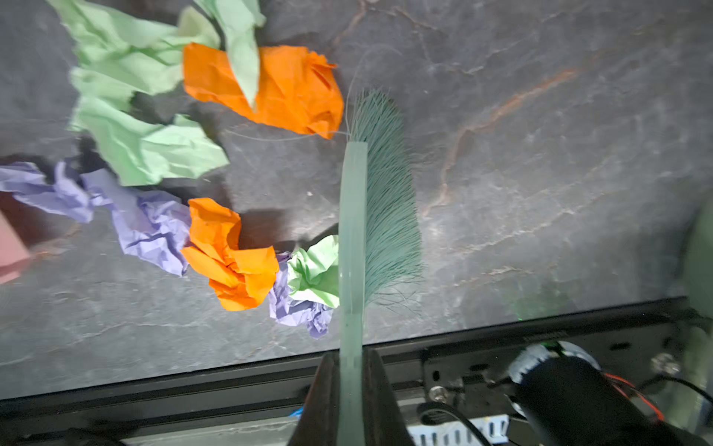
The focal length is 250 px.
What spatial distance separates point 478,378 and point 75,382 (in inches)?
14.26

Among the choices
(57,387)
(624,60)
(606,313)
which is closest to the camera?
(624,60)

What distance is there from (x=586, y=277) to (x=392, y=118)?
18.9cm

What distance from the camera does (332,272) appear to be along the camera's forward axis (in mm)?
188

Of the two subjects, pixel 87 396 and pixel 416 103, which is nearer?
pixel 416 103

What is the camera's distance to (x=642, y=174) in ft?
0.560

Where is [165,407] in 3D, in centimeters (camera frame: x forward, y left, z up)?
(23.3, 17.2, -16.3)

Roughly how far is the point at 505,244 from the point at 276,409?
0.240 meters

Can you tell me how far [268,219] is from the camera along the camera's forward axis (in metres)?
0.182

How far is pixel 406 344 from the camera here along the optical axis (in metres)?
0.212

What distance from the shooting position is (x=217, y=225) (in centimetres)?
17.3

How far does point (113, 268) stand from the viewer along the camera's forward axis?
19.5 centimetres

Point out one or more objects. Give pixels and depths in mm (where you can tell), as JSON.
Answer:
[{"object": "pale green brush", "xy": [385, 193]}, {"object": "green wad", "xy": [315, 270], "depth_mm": 189}]

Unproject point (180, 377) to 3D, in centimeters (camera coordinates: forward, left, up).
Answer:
(22.4, 15.1, -13.1)

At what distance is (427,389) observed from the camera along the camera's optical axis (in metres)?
0.216

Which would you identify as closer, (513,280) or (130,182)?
(130,182)

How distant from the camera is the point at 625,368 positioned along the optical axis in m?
0.158

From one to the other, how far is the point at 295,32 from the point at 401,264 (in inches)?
6.25
